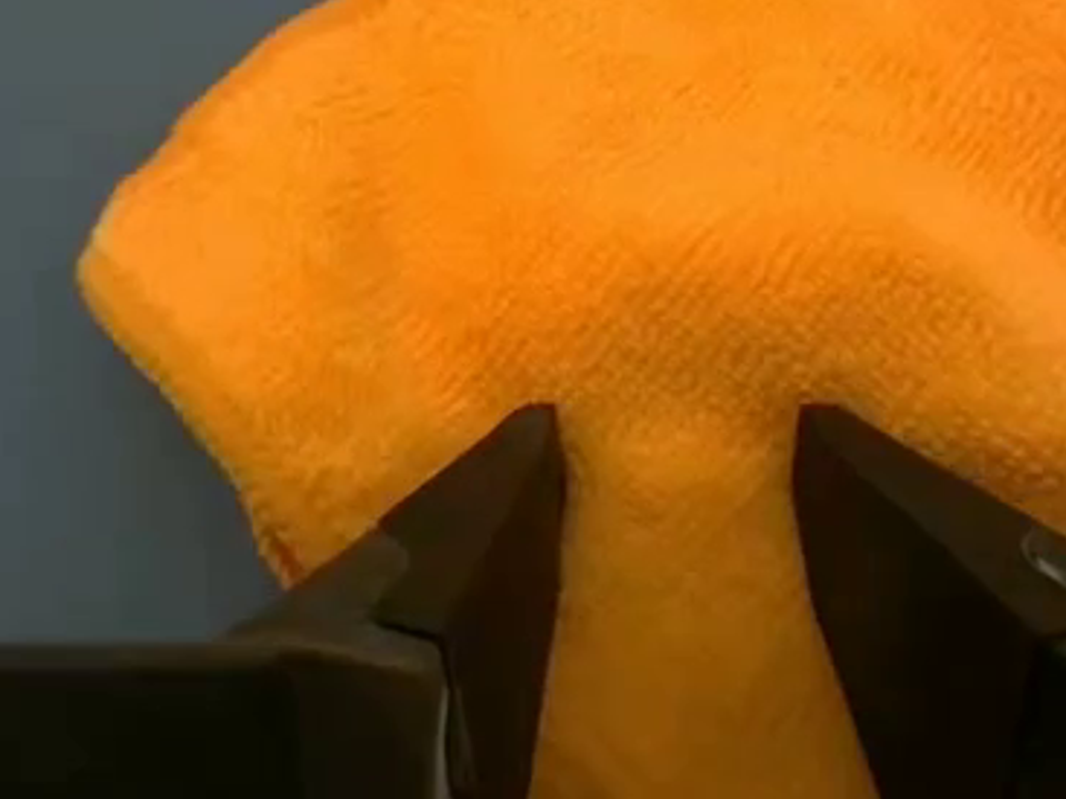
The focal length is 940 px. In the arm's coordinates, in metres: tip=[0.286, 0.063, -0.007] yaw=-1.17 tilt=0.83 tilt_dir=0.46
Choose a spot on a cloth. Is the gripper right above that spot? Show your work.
Cloth: pixel (930, 103)
Where the gripper would land: (673, 454)
Error right in the picture ~ 0.033 m
Error up in the picture ~ 0.039 m
Picture right, in the arm's axes = (cos(yaw), sin(yaw)) = (cos(-1.17), sin(-1.17)) = (0.390, -0.921)
Picture up, in the arm's axes = (-sin(yaw), cos(yaw)) = (0.921, 0.390)
Move = error right * picture right + error up * picture up = 0.033 * (0.390, -0.921) + 0.039 * (0.921, 0.390) = (0.049, -0.015) m
Target = tip + move = (0.286, 0.063) + (0.049, -0.015) = (0.335, 0.048) m
Distance to move = sqrt(0.049**2 + (-0.015)**2) = 0.051 m
Lined up (within 0.02 m)? 0.051 >= 0.02, so no
